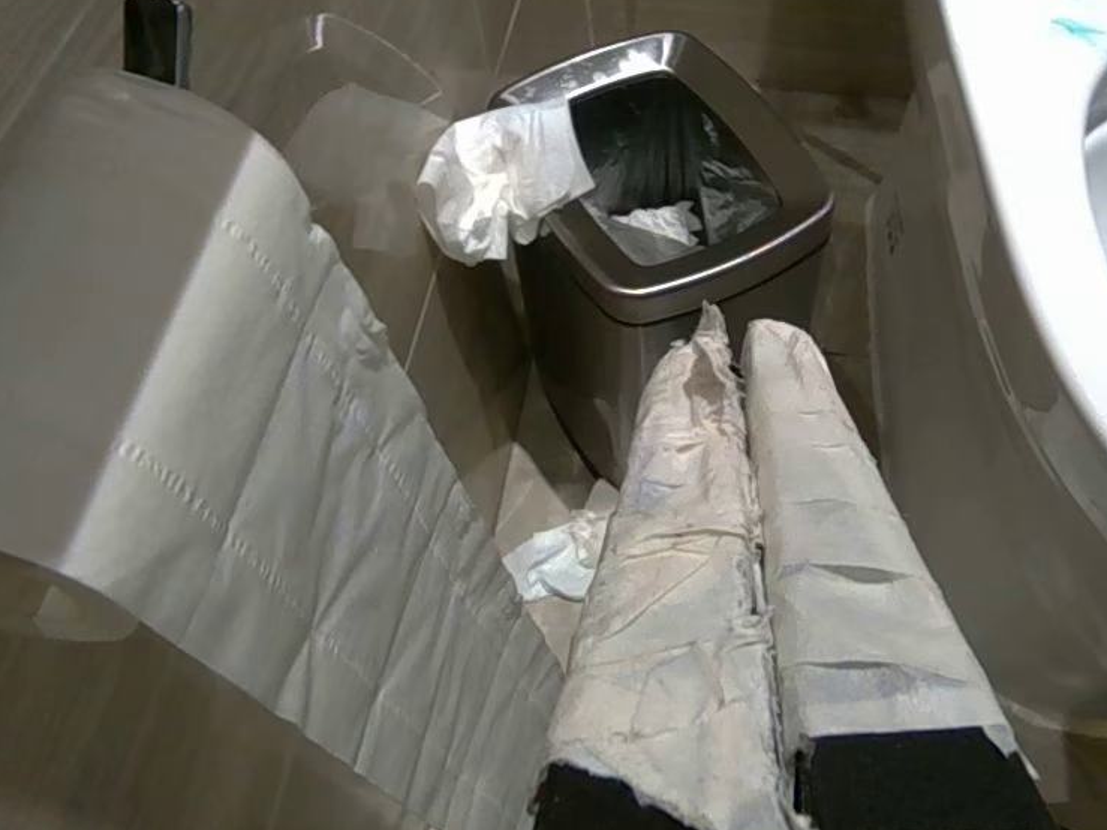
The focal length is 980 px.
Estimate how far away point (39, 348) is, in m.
0.174
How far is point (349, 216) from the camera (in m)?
0.500
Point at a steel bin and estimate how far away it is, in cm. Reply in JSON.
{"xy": [664, 276], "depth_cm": 60.4}
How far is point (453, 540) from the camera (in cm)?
35.1
